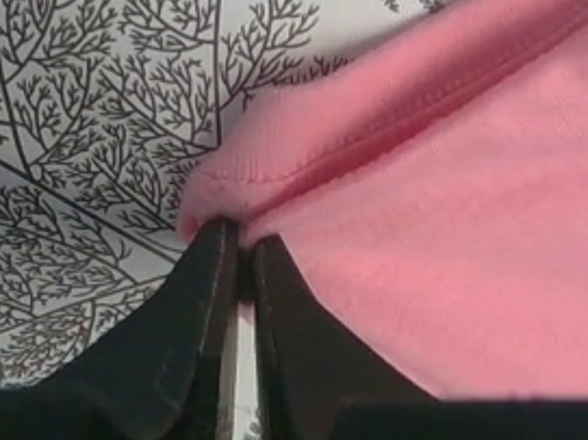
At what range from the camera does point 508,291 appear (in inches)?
7.04

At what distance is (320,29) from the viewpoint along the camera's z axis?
13.8 cm

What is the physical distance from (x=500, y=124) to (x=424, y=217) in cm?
2.2

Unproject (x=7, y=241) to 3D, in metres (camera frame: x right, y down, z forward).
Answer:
(-0.049, 0.004, 0.143)

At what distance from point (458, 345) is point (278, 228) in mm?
56

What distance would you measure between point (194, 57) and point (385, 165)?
3.9 centimetres

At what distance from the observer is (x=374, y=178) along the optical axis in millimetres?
150

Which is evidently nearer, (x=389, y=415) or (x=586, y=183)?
(x=389, y=415)

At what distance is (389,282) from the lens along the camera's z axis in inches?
6.56

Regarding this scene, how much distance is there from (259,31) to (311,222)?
1.41 inches

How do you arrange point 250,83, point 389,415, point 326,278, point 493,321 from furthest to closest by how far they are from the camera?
point 493,321, point 326,278, point 250,83, point 389,415

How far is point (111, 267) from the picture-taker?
153mm

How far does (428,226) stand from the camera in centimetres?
16.2

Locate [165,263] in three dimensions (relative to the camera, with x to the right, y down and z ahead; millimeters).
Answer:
(-23, 8, 156)

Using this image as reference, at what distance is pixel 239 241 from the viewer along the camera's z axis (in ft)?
0.482

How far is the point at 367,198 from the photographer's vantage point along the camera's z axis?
15.2 centimetres

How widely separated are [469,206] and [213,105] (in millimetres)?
54

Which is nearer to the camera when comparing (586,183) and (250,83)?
(250,83)

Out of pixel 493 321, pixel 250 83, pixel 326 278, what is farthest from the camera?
pixel 493 321

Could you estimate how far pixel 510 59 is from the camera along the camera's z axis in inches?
5.76

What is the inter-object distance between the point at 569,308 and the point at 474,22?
75 mm

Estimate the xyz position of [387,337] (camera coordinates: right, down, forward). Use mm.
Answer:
(18, 23, 174)
